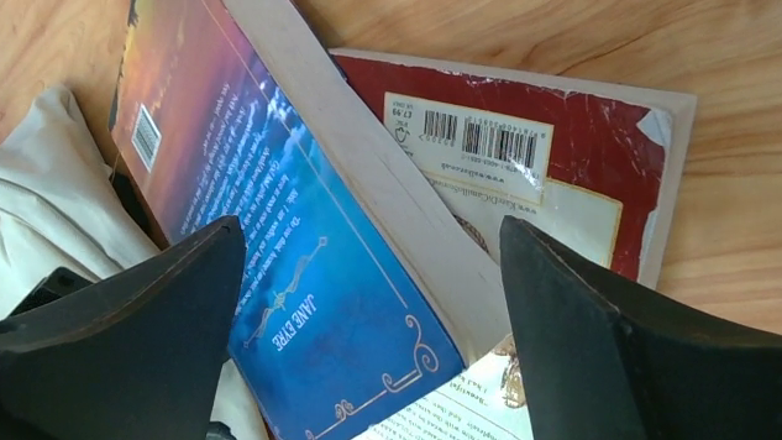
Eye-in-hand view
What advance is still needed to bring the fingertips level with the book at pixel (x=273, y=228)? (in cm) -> Roughly 2.7 centimetres ahead of the tips.
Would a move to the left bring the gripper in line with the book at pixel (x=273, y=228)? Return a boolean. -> True
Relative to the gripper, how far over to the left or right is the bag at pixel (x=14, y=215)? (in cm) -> Something like 22.6 centimetres left.
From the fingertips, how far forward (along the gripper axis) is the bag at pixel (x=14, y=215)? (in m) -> Looks like 0.109 metres.
